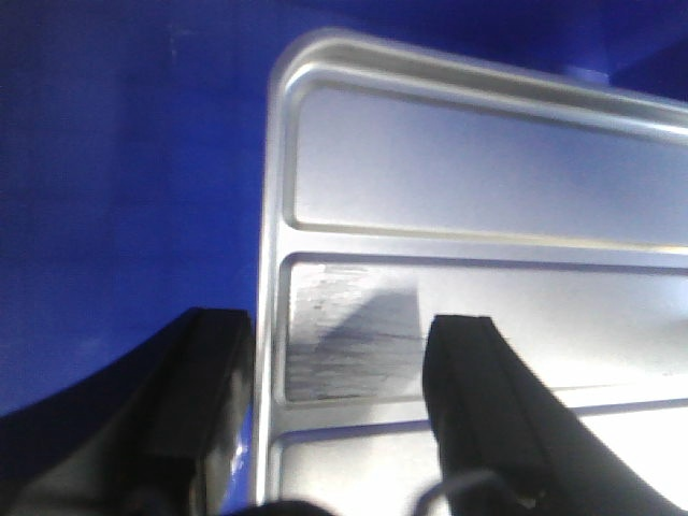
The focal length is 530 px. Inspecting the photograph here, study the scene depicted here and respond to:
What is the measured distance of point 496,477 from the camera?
0.08 m

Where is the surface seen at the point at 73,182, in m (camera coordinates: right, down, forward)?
(-0.121, -0.025, 0.252)

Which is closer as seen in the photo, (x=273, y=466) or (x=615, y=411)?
(x=273, y=466)

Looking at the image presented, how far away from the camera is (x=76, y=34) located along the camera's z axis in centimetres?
25.9

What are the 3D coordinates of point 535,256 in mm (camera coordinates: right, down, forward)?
(60, 6, 157)

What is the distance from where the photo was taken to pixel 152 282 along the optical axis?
26.1cm

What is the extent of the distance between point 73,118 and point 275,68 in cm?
16.4

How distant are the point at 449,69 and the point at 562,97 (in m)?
0.04

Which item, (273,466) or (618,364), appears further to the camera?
(618,364)

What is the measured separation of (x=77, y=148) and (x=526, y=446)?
240mm

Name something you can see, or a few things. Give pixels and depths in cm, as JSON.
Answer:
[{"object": "tray", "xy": [462, 194], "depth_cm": 15.0}]

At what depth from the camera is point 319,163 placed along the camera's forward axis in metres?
0.14

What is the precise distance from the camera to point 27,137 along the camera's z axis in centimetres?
24.7

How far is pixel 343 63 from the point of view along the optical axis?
0.454 feet

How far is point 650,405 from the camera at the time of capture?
0.17 meters

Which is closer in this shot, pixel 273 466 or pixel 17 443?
pixel 17 443

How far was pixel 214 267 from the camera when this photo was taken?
272 millimetres

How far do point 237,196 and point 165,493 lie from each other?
0.21m
